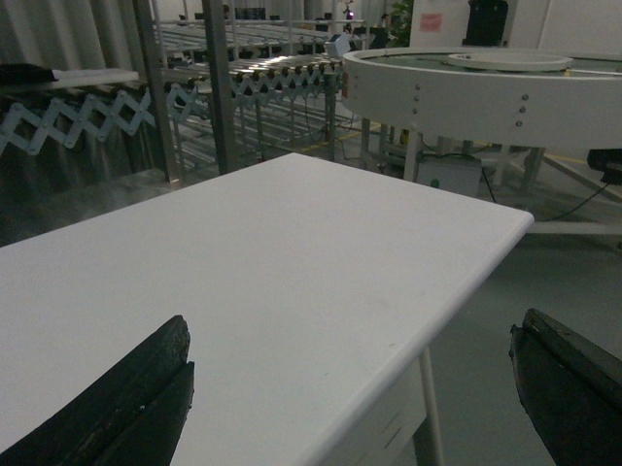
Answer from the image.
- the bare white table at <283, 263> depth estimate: 47.9 cm
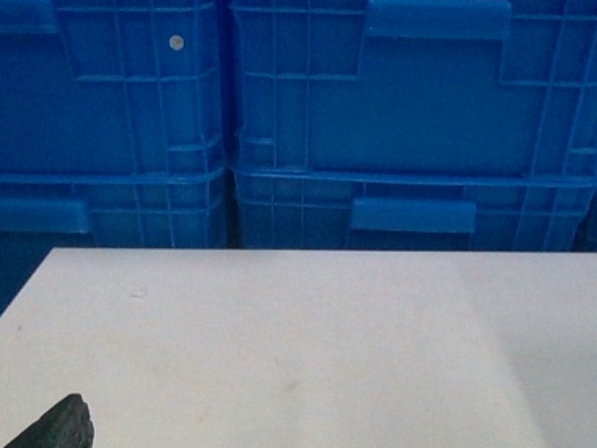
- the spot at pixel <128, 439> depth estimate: 33.9 cm
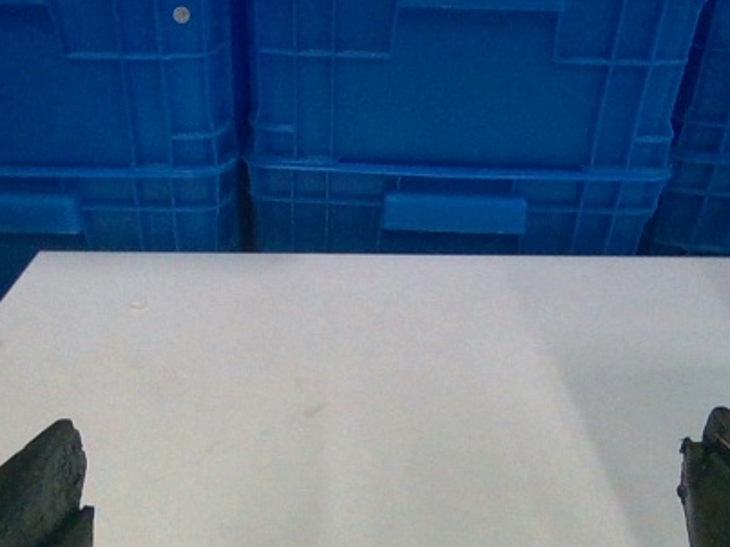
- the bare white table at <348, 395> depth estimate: 39.7 cm
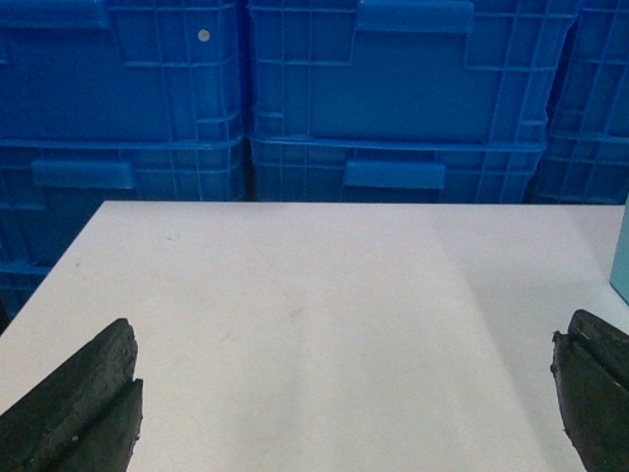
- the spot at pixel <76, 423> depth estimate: 7.7 cm
